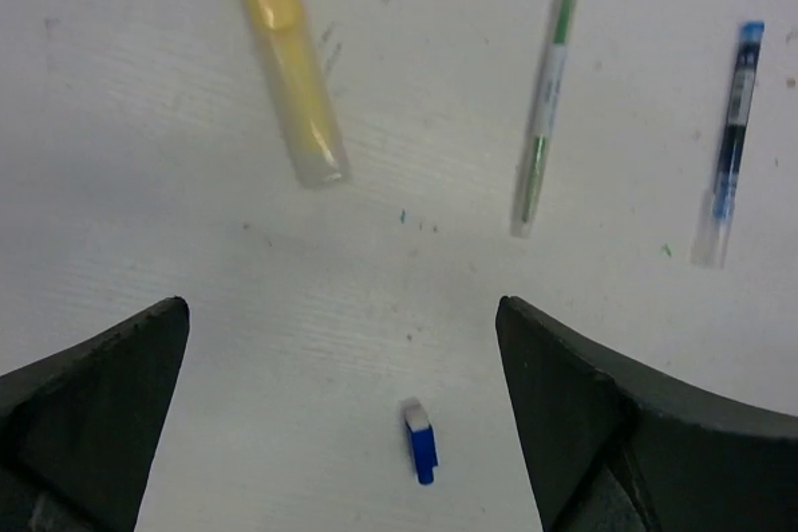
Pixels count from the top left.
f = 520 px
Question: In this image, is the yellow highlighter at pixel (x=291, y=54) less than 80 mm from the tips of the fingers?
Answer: Nope

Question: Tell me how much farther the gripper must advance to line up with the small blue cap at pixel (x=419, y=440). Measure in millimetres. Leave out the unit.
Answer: 13

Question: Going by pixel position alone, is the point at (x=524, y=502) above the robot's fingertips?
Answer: Nope

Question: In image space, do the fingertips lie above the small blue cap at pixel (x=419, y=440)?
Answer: Yep

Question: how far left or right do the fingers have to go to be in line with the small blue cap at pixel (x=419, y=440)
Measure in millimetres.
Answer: right: 30

